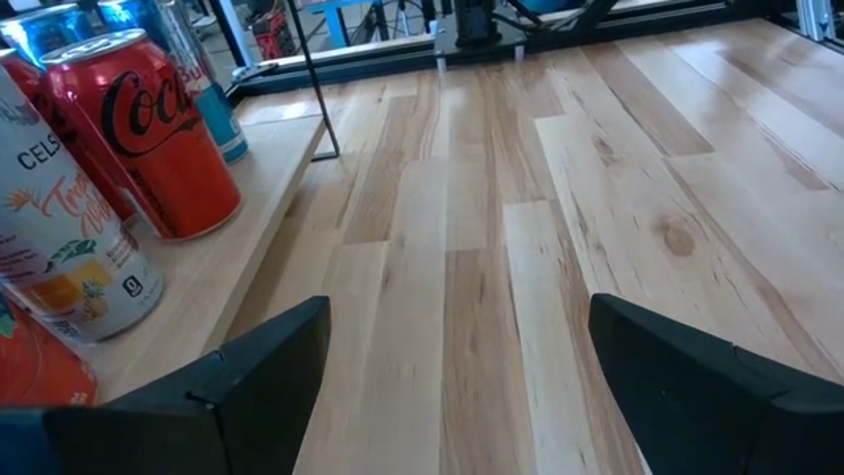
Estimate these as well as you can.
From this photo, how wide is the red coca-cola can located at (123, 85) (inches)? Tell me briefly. Just about 2.2 in.
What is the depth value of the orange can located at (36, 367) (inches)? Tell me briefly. Approximately 6.6 in.
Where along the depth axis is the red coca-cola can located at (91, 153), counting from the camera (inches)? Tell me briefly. About 10.0 in from the camera.
